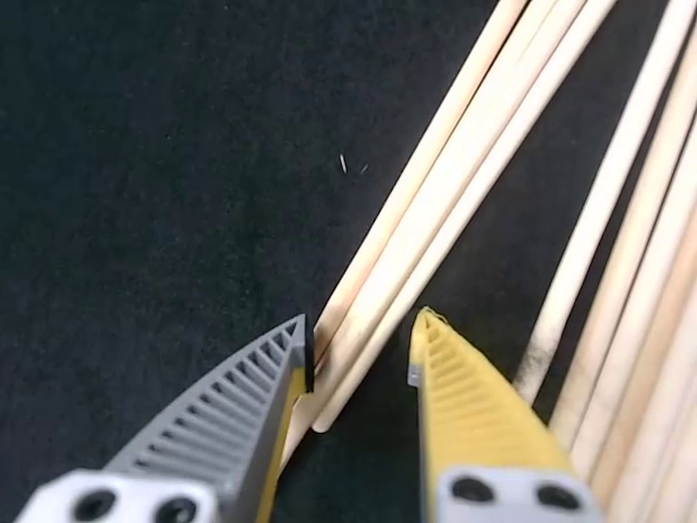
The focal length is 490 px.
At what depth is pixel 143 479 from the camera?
0.076 metres

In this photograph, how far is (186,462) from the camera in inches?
3.23

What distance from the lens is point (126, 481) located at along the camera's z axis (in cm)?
7.5

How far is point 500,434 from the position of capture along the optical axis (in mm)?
88

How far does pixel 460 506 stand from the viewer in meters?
0.071

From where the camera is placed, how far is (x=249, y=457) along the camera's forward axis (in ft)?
0.275

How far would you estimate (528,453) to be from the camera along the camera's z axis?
0.083 m

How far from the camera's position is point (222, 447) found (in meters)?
0.086
